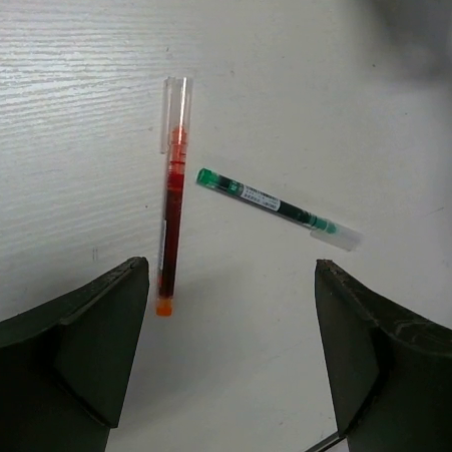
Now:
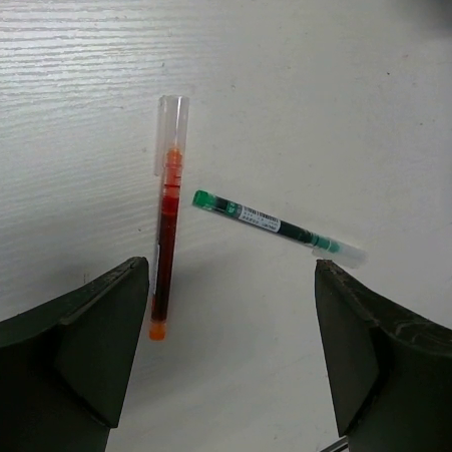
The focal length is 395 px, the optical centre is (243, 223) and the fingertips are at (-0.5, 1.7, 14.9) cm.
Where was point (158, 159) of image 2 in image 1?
[163, 138]
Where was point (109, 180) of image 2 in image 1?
[118, 157]
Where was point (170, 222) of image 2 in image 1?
[176, 198]
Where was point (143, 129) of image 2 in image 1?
[150, 109]
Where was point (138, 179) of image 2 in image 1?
[145, 157]
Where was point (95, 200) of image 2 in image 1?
[104, 176]
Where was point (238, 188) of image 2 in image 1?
[239, 168]
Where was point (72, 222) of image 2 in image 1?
[82, 198]
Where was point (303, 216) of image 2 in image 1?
[300, 197]
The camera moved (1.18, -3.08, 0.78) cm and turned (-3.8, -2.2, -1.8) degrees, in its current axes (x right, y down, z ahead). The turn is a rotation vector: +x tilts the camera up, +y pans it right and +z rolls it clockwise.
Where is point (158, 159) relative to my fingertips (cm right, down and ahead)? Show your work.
Match in image 1: (163, 138)
Lens distortion: small
Corrected for the turn = (163, 138) rotated by (3.8, 2.2, 1.8) degrees = (181, 109)
Shift in y = 109 - 159 = -50 px
Pixels from centre = 109 - 223 = -114 px
Depth = (focal length * move down - pixels from centre * move ahead) / shift = (395 * (-3.08) - (-114) * 0.78) / (-50) = (-1216.6 - (-88.92)) / (-50) = -1127.68 / (-50) = 22.6 cm
Right of the camera = (x - centre x) * depth / focal length = (158 - 243) * 22.6 / 395 = -4.9 cm
Down from the camera = (y - centre y) * depth / focal length = (159 - 223) * 22.6 / 395 = -3.7 cm
Offset = (right, down, depth) - fingertips = (-4.9, -3.7, 22.6) - (-0.5, 1.7, 14.9) = (-4.4, -5.4, 7.7) cm
Between the fingers? no
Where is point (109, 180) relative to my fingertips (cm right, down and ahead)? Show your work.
Match in image 1: (118, 157)
Lens distortion: small
Corrected for the turn = (118, 157) rotated by (3.8, 2.2, 1.8) degrees = (135, 127)
Shift in y = 127 - 180 = -53 px
Pixels from centre = 127 - 223 = -96 px
Depth = (focal length * move down - pixels from centre * move ahead) / shift = (395 * (-3.08) - (-96) * 0.78) / (-53) = (-1216.6 - (-74.88)) / (-53) = -1141.72 / (-53) = 21.5 cm
Right of the camera = (x - centre x) * depth / focal length = (109 - 243) * 21.5 / 395 = -7.3 cm
Down from the camera = (y - centre y) * depth / focal length = (180 - 223) * 21.5 / 395 = -2.3 cm
Offset = (right, down, depth) - fingertips = (-7.3, -2.3, 21.5) - (-0.5, 1.7, 14.9) = (-6.8, -4.0, 6.6) cm
Between the fingers? no
